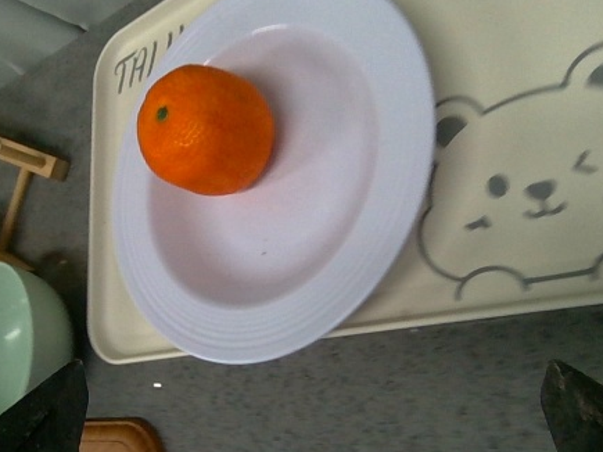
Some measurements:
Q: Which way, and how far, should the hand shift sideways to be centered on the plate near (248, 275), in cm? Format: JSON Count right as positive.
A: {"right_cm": -1.4}
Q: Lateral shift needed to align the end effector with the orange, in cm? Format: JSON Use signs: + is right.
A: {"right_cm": -3.6}
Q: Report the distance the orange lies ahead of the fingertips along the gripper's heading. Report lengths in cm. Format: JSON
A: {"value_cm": 21.1}
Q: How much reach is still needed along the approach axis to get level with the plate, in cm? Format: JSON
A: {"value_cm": 20.4}
